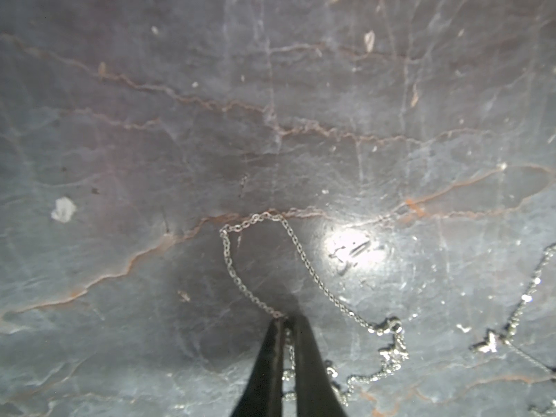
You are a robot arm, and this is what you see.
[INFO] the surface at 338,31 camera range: 6.6 cm
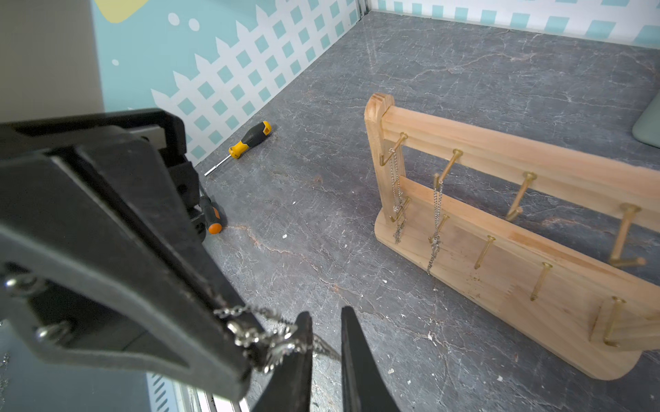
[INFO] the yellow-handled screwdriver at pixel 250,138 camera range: 51.0 cm
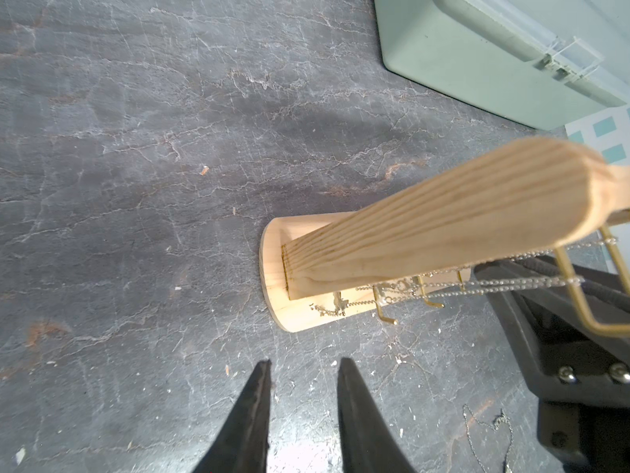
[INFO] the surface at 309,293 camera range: 18.0 cm
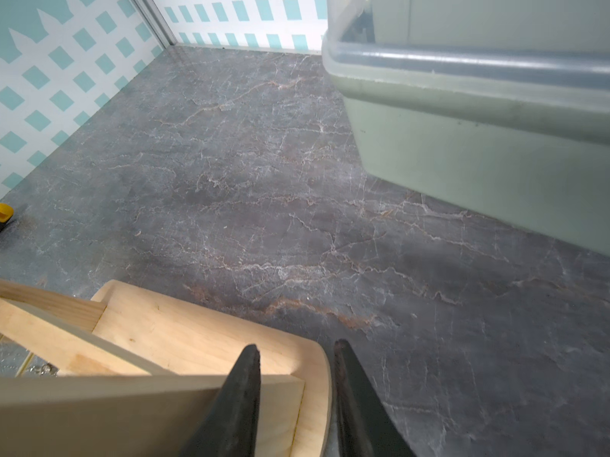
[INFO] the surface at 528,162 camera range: 13.4 cm
